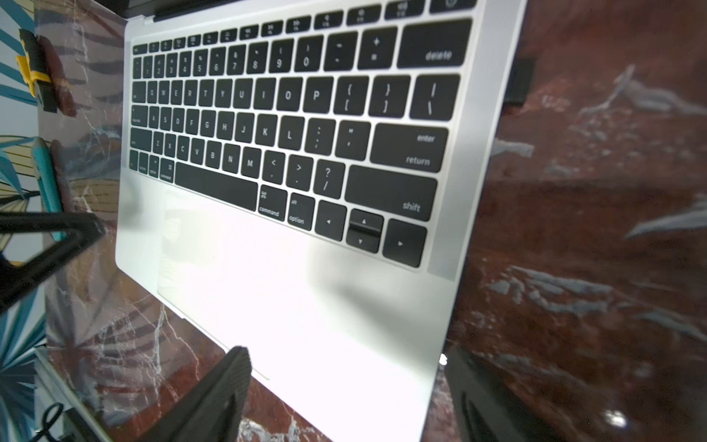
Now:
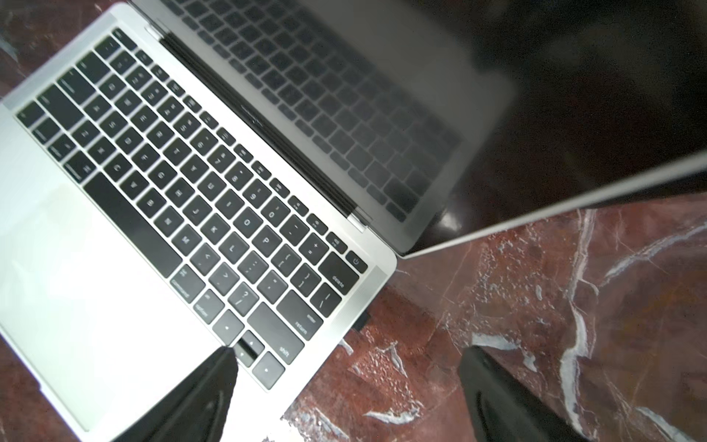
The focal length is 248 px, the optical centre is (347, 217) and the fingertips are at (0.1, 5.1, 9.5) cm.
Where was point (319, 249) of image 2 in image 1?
[384, 41]
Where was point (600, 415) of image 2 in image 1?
out of view
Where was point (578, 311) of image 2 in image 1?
out of view
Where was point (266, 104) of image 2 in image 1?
out of view
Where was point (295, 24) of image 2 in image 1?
out of view
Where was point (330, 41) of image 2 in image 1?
out of view
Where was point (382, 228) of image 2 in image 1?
out of view
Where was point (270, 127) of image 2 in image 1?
out of view
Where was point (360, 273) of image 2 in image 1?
[471, 11]
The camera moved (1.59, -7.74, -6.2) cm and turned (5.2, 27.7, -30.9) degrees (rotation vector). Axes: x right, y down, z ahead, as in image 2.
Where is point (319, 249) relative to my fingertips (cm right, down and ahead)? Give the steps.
Same point in image 1: (384, 41)
Lens distortion: small
Corrected for the turn = (384, 41) rotated by (-5.2, -27.7, 30.9) degrees = (343, 87)
Parallax in y = 87 - 249 = -162 px
Pixels from centre = 87 - 217 = -130 px
Depth = (focal length * move down - pixels from centre * move ahead) / parallax = (248 * (-7.74) - (-130) * (-6.2)) / (-162) = (-1919.52 - 806) / (-162) = -2725.52 / (-162) = 16.8 cm
Right of the camera ≈ -1.9 cm
Down from the camera ≈ 2.0 cm
From the fingertips = (right, down, depth) - fingertips = (-1.9, 2.0, 16.8) - (0.1, 5.1, 9.5) = (-2.0, -3.1, 7.3) cm
Between the fingers? no
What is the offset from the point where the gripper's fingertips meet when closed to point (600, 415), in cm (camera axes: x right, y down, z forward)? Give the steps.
Same point in image 1: out of view, so can't triangulate
Depth by eye ≈ 17.2 cm
Right of the camera ≈ 17.6 cm
Down from the camera ≈ 12.9 cm
From the fingertips = (right, down, depth) - fingertips = (17.6, 12.9, 17.2) - (0.1, 5.1, 9.5) = (17.5, 7.8, 7.7) cm
Between the fingers? no
